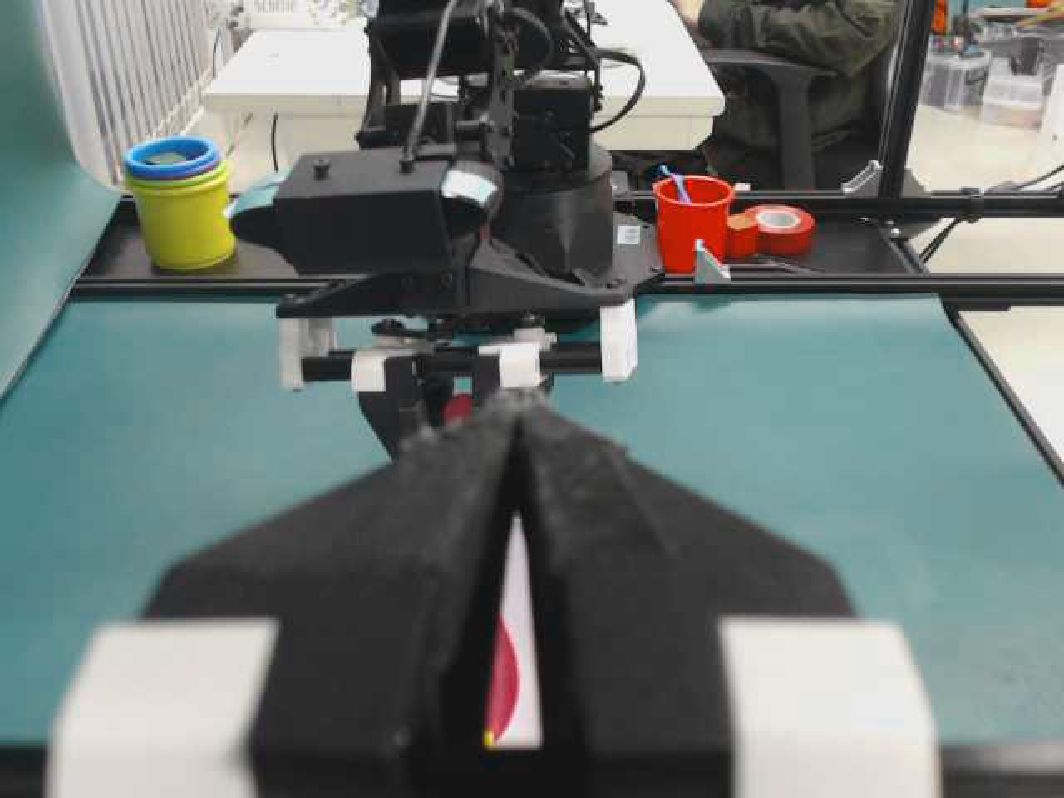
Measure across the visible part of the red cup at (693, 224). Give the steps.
Physical size ≈ 5.6 cm
Opposite edges: (657, 224), (727, 224)
Size in the image = 727 − 657 = 70 px
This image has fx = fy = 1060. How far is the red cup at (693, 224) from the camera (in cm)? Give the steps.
Depth = focal length × physical size ÷ size in the image = 1060 × 5.6 ÷ 70 = 84.8 cm
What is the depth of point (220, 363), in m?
0.74
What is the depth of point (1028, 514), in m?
0.59
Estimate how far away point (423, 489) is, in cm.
8.1
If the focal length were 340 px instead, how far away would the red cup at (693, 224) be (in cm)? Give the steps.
Depth = focal length × physical size ÷ size in the image = 340 × 5.6 ÷ 70 = 27.2 cm
